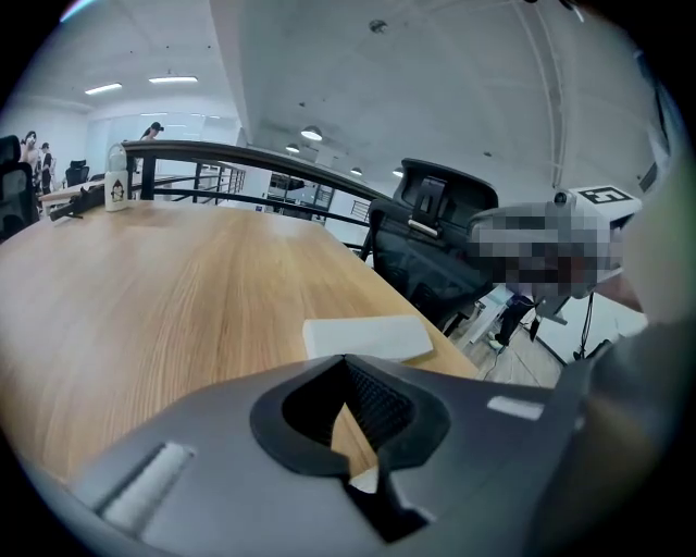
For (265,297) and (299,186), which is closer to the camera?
(265,297)

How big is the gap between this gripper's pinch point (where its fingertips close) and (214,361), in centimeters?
12.4

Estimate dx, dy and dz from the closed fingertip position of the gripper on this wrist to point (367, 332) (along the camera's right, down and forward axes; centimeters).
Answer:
(1.8, 1.1, 6.2)

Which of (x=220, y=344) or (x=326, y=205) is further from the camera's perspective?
(x=326, y=205)

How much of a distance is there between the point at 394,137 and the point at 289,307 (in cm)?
566.1

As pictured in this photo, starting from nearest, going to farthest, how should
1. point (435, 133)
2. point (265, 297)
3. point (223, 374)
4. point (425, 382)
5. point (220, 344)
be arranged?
point (425, 382) → point (223, 374) → point (220, 344) → point (265, 297) → point (435, 133)

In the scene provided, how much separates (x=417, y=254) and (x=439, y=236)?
114 mm

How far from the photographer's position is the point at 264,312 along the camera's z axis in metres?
0.186

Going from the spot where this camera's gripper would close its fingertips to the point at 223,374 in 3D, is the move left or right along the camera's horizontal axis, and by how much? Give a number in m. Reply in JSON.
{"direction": "left", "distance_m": 0.109}

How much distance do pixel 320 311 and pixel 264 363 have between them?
102 millimetres

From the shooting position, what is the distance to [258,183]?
491.7 centimetres

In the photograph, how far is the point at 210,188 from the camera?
205.8 cm

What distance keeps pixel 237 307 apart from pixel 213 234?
0.872 ft

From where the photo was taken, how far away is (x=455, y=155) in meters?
3.394

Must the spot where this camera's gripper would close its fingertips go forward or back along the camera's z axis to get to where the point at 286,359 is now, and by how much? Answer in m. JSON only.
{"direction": "forward", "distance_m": 0.033}

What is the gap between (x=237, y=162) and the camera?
0.623m

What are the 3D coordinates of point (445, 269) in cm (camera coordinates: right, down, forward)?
(30.9, -1.5, 44.6)

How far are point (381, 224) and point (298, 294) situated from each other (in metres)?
0.481

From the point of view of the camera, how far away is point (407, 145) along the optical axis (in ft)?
12.951

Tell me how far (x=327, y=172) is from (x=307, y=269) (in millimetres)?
783

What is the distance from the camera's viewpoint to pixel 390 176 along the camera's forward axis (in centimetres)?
516.9

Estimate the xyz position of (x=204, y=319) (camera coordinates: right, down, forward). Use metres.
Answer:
(-0.150, 0.049, 0.143)

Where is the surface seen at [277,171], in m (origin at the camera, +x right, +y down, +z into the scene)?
(-0.340, -0.538, 0.739)

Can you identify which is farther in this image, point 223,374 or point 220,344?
point 220,344

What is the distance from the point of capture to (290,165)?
731mm

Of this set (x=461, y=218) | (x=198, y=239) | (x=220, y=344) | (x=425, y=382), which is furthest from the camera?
(x=461, y=218)

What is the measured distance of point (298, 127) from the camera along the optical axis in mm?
4171
